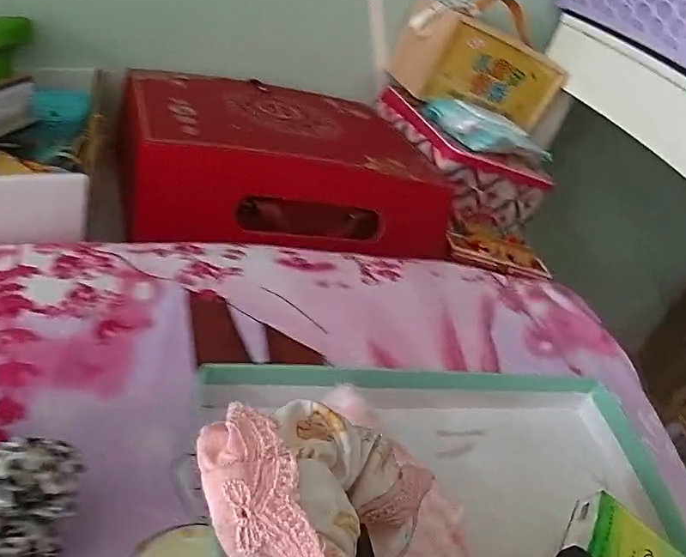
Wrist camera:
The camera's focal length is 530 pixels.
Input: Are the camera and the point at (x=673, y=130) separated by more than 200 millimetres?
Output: Yes
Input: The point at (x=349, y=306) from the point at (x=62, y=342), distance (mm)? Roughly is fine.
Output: I'd say 194 millimetres.
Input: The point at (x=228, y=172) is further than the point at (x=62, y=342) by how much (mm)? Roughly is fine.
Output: I'd say 182 millimetres.
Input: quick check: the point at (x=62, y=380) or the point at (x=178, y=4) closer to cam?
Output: The point at (x=62, y=380).
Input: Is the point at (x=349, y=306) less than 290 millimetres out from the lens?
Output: No
